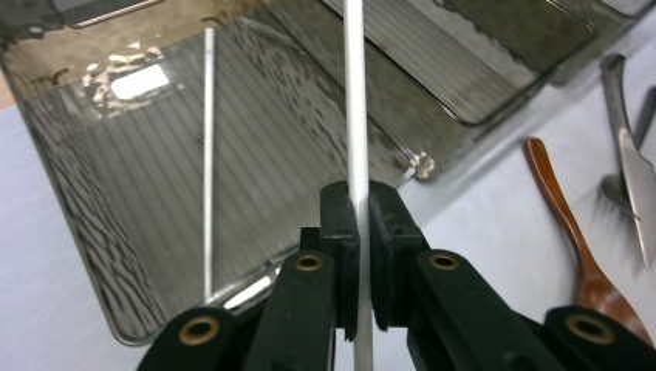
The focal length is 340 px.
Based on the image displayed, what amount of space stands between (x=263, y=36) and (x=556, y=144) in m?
0.28

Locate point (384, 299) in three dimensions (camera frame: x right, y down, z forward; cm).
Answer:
(1.4, 2.7, 8.1)

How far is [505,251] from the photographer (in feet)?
0.79

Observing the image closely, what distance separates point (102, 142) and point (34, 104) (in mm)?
56

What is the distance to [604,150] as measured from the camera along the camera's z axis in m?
0.29

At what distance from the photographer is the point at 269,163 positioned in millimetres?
254

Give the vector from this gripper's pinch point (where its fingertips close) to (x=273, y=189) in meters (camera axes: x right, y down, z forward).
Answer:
(-0.049, -0.005, 0.131)

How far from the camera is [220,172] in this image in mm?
246

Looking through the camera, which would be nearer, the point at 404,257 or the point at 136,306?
the point at 404,257

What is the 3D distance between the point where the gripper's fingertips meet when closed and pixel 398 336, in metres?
0.13

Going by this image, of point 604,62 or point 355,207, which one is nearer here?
point 355,207

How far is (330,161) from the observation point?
258 millimetres

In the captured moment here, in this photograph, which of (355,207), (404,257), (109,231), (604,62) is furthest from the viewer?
(604,62)

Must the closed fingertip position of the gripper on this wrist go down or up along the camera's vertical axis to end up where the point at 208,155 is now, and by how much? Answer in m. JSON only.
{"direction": "up", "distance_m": 0.030}

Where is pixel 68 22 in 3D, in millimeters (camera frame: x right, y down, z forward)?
(-215, -136, 276)

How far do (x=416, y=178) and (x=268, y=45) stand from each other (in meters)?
0.18

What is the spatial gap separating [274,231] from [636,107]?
0.36 meters

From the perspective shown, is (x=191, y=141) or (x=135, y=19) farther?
(x=135, y=19)

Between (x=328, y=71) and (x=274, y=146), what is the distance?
7.9 cm

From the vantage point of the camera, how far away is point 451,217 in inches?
9.79

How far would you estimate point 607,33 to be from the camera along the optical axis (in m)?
0.27

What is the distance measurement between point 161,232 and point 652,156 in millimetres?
402

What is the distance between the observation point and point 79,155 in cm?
22.6

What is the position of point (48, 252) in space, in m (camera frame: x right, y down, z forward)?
(-0.178, 0.043, 0.212)

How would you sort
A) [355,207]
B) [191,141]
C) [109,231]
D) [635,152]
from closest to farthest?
[355,207] < [109,231] < [191,141] < [635,152]

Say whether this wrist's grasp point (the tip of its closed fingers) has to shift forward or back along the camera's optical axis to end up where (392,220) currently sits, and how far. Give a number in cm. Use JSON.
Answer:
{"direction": "back", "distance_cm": 3.0}

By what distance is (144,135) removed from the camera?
0.838 feet
